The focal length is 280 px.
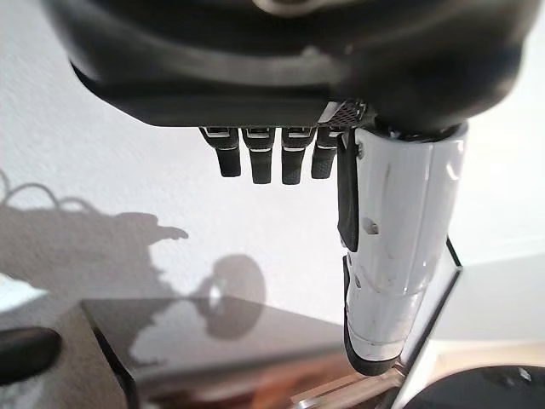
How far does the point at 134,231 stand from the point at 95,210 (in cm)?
6.6

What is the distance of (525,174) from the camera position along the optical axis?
43.72 inches

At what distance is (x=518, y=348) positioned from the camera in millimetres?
832

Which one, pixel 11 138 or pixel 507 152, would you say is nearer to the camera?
pixel 11 138

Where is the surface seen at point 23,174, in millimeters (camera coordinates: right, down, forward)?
(-367, -38, 393)

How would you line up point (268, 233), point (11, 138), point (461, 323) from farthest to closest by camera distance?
point (461, 323), point (268, 233), point (11, 138)

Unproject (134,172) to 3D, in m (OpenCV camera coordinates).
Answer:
(-0.260, -0.051, 0.495)

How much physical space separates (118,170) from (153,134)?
105 mm

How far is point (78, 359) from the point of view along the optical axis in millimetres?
379

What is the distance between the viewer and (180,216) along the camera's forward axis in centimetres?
52.8

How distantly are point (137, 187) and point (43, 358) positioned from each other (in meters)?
0.270

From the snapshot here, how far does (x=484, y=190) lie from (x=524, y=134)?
253 mm

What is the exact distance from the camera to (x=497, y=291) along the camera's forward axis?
1.126 metres

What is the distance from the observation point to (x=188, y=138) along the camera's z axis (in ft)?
1.926

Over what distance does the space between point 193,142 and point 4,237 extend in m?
0.339

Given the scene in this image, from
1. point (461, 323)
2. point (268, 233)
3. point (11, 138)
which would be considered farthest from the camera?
point (461, 323)

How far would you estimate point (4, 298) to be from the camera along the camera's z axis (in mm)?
347

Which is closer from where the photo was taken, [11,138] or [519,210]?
[11,138]

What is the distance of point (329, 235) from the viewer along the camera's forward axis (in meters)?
0.795

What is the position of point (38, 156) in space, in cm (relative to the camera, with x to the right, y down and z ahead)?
(-36.0, -6.6, 41.0)

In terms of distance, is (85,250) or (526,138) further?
(526,138)

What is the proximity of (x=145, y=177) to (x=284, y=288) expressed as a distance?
1.262ft

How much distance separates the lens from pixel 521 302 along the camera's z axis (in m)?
1.020
